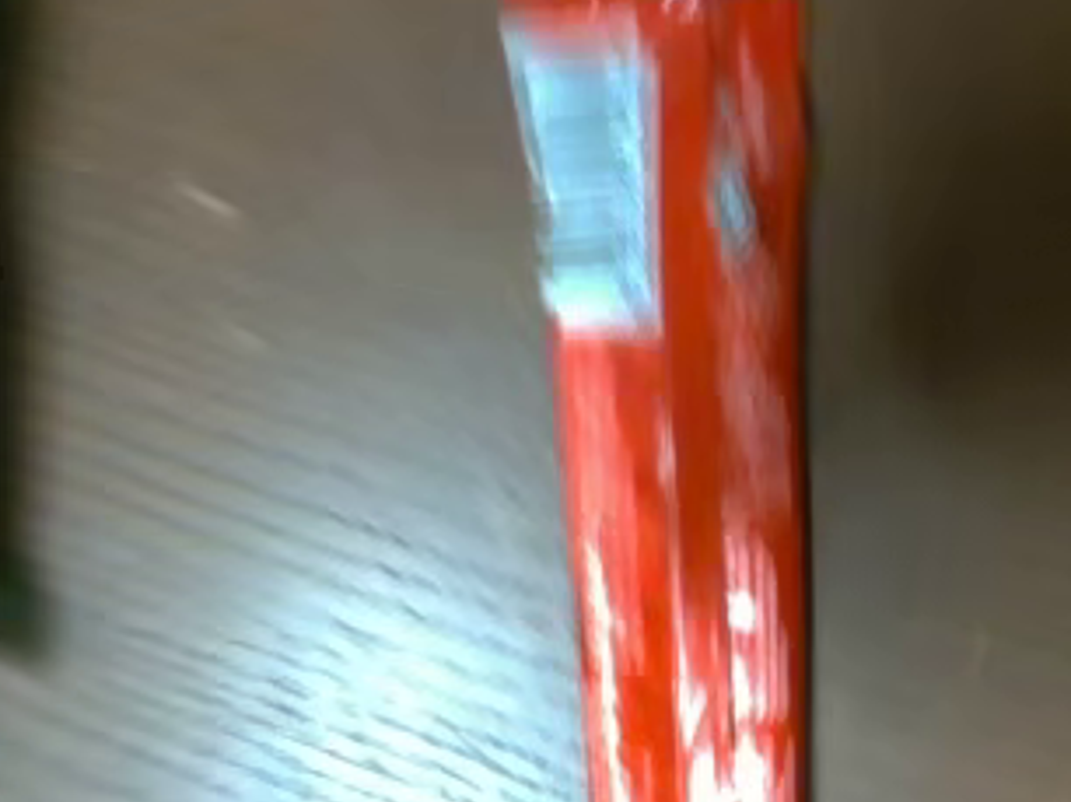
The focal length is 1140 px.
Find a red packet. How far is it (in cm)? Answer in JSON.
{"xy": [649, 33], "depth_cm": 13.0}
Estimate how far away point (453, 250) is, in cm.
14.7
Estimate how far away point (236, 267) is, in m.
0.152
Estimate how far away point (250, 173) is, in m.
0.149
